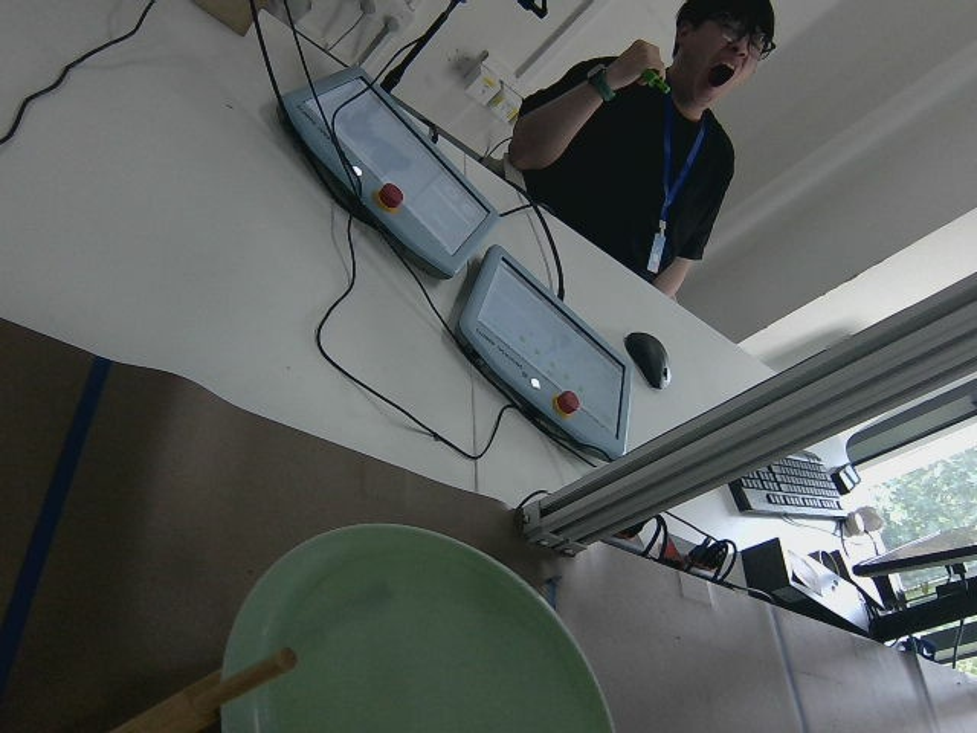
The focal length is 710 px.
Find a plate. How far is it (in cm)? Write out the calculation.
Location: (419, 634)
Endpoints: (232, 629), (564, 629)
Size in pixels = 564 - 232 = 332 px
Actual size ≈ 16.0 cm
Distance = focal length · actual size / size in pixels = 710 · 16.0 / 332 = 34.2 cm
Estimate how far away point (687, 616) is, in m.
0.772
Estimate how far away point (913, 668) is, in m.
1.132
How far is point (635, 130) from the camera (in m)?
1.526
